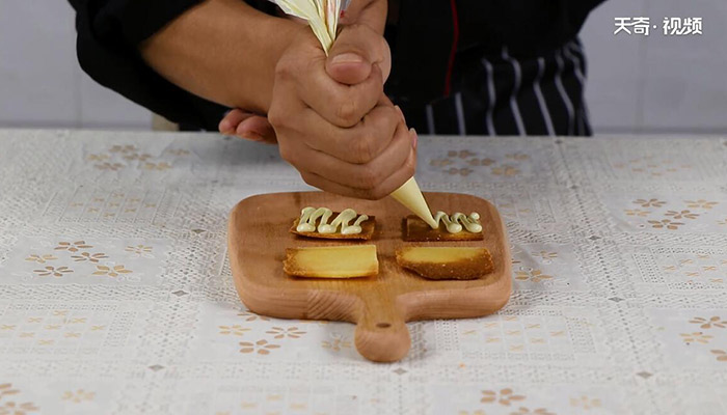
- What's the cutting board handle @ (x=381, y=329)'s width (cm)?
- 3.6 cm.
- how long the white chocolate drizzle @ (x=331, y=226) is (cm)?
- 5.3 cm.
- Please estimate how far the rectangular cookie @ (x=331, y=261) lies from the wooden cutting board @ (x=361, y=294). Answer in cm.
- 4.4 cm.
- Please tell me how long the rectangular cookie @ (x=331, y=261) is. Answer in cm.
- 7.0 cm.
